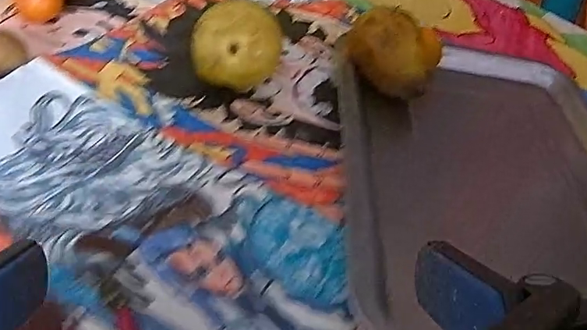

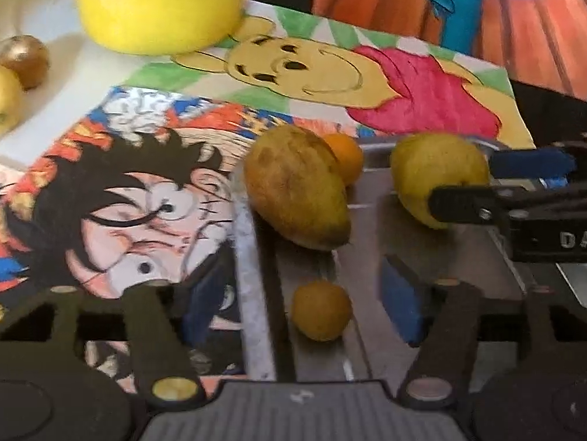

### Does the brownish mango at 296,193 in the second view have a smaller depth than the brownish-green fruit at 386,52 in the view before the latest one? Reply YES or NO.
YES

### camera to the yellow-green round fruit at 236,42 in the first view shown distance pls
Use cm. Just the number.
32

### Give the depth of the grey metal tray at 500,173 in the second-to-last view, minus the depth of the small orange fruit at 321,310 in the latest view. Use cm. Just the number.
15

